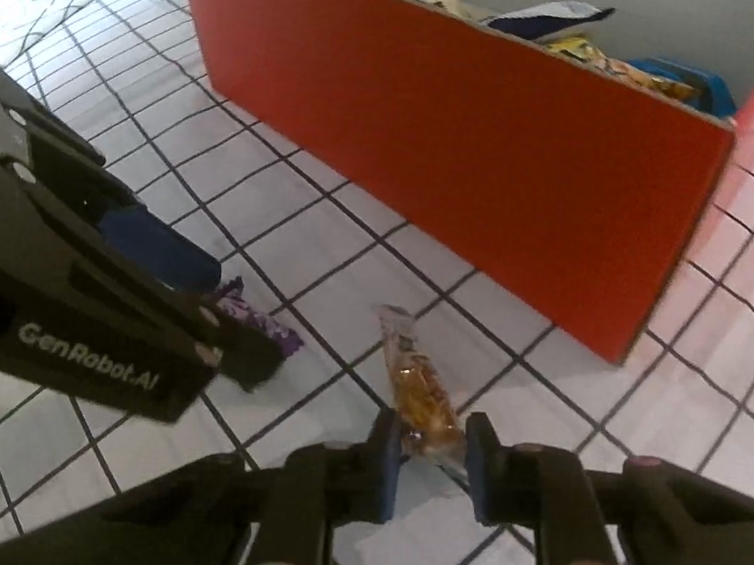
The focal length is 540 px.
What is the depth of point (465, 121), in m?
0.156
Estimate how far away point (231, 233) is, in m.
0.226
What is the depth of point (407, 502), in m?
0.162
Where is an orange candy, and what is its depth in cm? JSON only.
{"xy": [421, 395], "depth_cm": 14.8}
